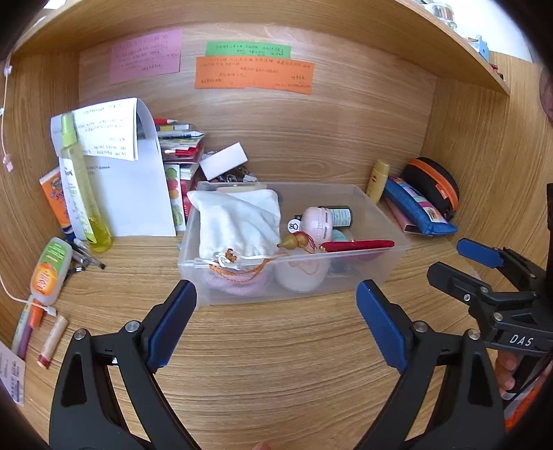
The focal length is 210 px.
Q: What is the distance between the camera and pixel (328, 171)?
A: 17.1 in.
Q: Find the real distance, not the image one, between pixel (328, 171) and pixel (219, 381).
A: 16.4 in.
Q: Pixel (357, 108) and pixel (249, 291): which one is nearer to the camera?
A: Pixel (249, 291).
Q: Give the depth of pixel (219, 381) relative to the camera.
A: 5.9 in.
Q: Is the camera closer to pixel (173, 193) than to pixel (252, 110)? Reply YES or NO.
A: YES.
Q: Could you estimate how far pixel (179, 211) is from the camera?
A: 11.9 in.
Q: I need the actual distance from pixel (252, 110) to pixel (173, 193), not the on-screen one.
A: 7.8 in.
